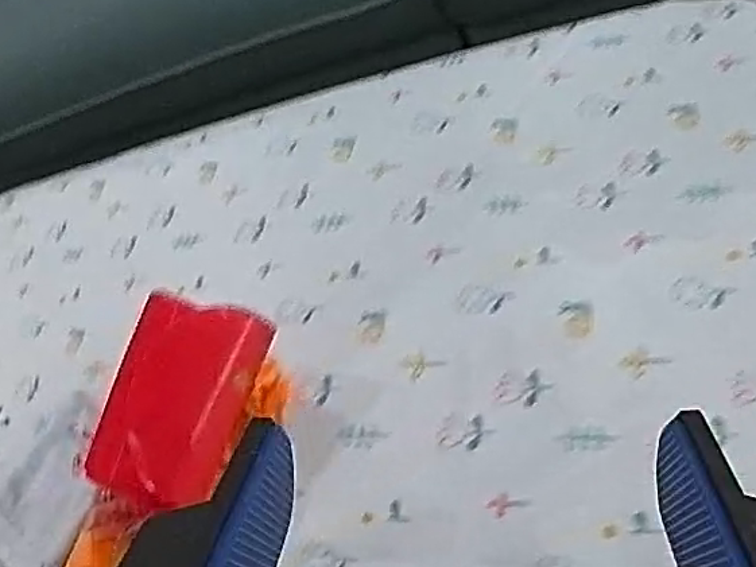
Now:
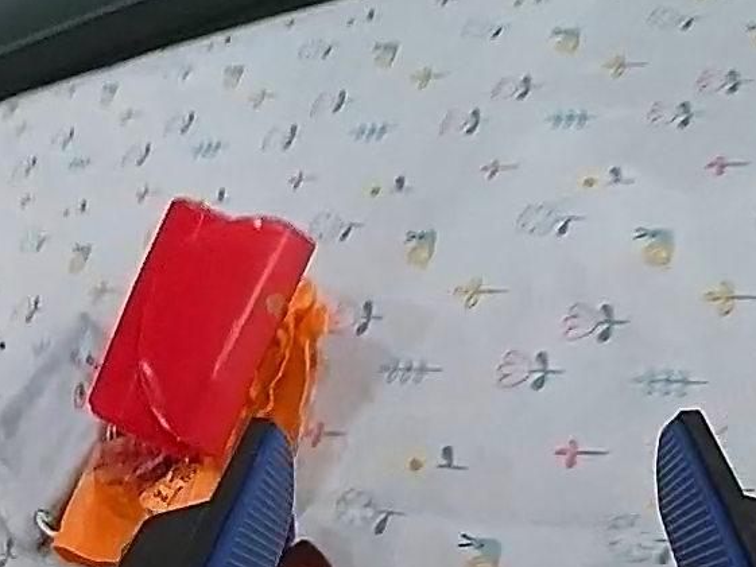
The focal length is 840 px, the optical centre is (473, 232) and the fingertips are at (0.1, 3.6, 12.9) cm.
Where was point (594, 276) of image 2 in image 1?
[524, 347]
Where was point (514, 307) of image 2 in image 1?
[453, 377]
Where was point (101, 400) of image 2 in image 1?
[95, 467]
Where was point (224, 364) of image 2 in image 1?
[201, 431]
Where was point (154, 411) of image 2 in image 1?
[140, 475]
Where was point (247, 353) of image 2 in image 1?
[221, 421]
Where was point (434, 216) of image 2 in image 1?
[385, 297]
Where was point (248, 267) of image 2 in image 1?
[220, 346]
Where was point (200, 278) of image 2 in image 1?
[178, 356]
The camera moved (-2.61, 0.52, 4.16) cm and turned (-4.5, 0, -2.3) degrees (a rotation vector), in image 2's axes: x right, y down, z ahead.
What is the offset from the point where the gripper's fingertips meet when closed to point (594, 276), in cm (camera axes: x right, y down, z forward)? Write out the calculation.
Same point in image 1: (524, 347)
Lens distortion: small
Without the rotation = (524, 347) rotated by (4.5, 0, 2.3) degrees = (520, 282)
Disparity in x = 520 − 594 = -74 px
Pixels from centre = 520 − 473 = 47 px
Depth = (focal length × move right − pixels from centre × move ahead) ÷ disparity = (840 × (-2.61) − 47 × 4.16) ÷ (-74) = (-2192.4 − 195.52) ÷ (-74) = -2387.92 ÷ (-74) = 32.3 cm
Right of the camera = (x − centre x) × depth ÷ focal length = (594 − 473) × 32.3 ÷ 840 = 4.7 cm
Down from the camera = (y − centre y) × depth ÷ focal length = (276 − 232) × 32.3 ÷ 840 = 1.7 cm
From the fingertips = (right, down, depth) − fingertips = (4.7, 1.7, 32.3) − (0.1, 3.6, 12.9) = (4.6, -1.9, 19.4) cm
Would closing now pinch that exact spot? no
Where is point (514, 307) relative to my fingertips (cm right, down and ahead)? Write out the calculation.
Same point in image 1: (453, 377)
Lens distortion: small
Without the rotation = (453, 377) rotated by (4.5, 0, 2.3) degrees = (449, 309)
Disparity in x = 449 − 514 = -65 px
Pixels from centre = 449 − 473 = -24 px
Depth = (focal length × move right − pixels from centre × move ahead) ÷ disparity = (840 × (-2.61) − (-24) × 4.16) ÷ (-65) = (-2192.4 − (-99.84)) ÷ (-65) = -2092.56 ÷ (-65) = 32.2 cm
Right of the camera = (x − centre x) × depth ÷ focal length = (514 − 473) × 32.2 ÷ 840 = 1.6 cm
Down from the camera = (y − centre y) × depth ÷ focal length = (307 − 232) × 32.2 ÷ 840 = 2.9 cm
From the fingertips = (right, down, depth) − fingertips = (1.6, 2.9, 32.2) − (0.1, 3.6, 12.9) = (1.5, -0.7, 19.3) cm
Would closing now pinch that exact spot? no
